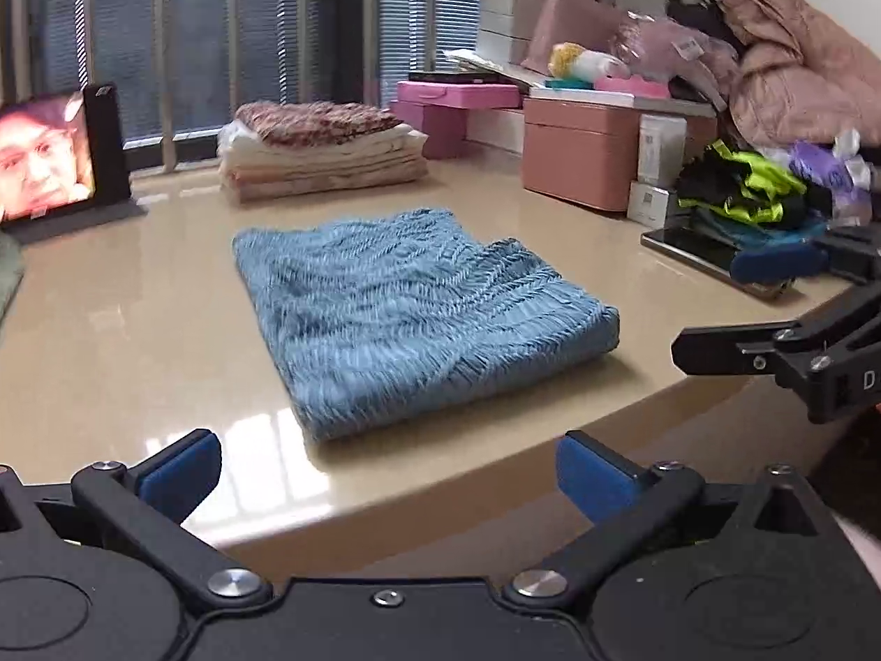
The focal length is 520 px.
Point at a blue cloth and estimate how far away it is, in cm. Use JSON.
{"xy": [387, 320], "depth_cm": 27.9}
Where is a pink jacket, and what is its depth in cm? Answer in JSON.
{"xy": [783, 106], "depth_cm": 60.9}
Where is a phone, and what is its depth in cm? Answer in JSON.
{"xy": [697, 251], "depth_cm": 44.2}
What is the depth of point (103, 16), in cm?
71.5
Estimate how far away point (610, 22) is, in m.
0.743
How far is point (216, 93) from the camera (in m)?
0.854
